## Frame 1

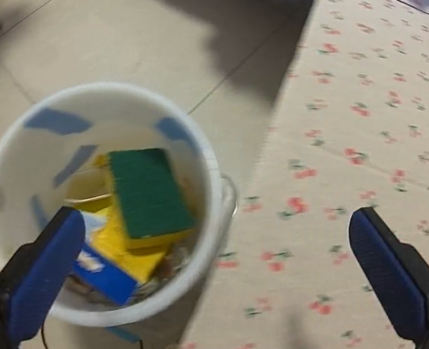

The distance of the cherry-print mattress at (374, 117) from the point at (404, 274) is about 0.194 meters.
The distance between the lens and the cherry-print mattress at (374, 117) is 0.234 meters.
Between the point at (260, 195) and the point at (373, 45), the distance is 0.198 meters.
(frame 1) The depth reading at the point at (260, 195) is 0.206 meters.
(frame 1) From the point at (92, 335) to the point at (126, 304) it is 0.311 meters.
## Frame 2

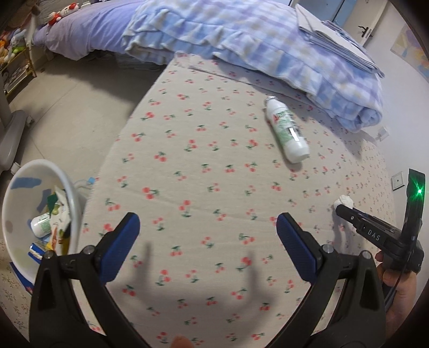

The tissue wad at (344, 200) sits 0.189 meters from the camera.
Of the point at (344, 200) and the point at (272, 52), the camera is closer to the point at (344, 200).
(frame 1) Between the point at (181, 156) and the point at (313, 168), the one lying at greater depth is the point at (181, 156).
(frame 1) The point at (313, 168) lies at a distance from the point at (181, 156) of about 0.110 meters.
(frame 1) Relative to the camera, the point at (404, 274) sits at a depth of 0.073 meters.
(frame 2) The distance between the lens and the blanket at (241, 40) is 0.234 meters.
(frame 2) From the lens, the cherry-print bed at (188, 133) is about 0.210 meters away.
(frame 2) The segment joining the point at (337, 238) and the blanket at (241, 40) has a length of 0.387 meters.
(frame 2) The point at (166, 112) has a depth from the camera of 0.218 meters.
